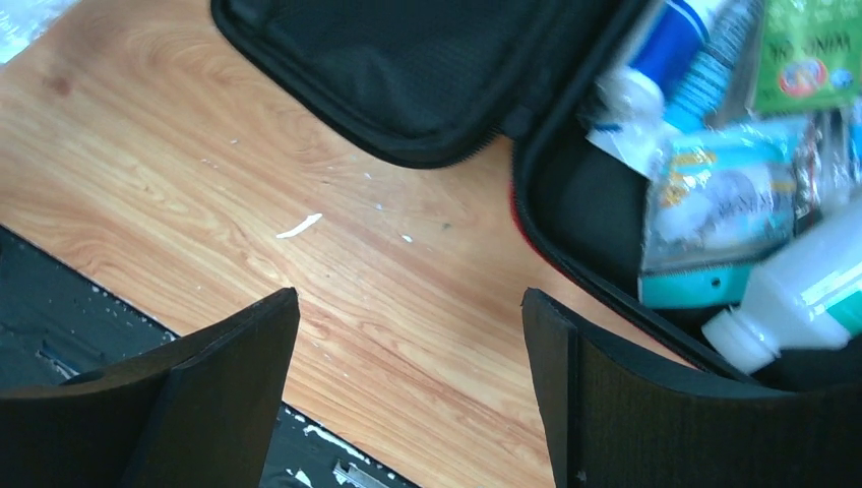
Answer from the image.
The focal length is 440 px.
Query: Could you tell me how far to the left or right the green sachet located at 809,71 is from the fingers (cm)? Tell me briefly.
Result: 16.4 cm to the right, approximately.
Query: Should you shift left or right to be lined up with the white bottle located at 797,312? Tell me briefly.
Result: I'd say right.
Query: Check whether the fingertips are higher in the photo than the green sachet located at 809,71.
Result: No.
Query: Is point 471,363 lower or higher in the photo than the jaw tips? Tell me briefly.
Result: In the photo, point 471,363 appears lower than the jaw tips.
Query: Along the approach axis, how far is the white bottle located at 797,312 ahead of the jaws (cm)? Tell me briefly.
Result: That'd be 1.9 cm.
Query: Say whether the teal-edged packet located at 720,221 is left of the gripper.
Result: no
